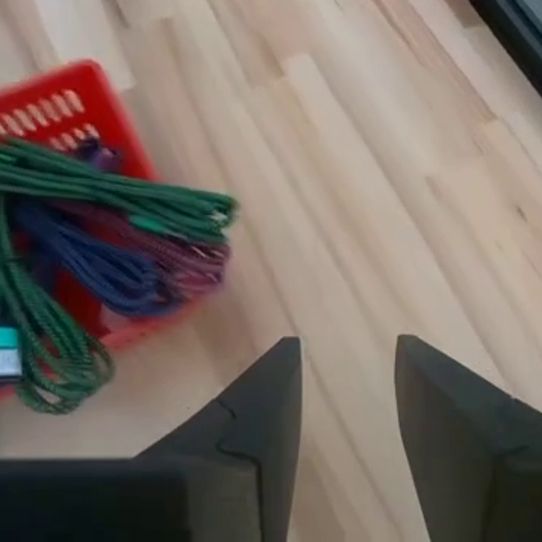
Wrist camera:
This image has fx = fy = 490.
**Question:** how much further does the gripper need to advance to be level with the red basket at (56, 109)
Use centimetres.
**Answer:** 19.3

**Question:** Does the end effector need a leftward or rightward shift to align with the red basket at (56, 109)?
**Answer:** left

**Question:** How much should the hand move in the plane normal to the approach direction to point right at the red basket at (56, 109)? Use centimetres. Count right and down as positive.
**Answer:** -15.1, -4.5

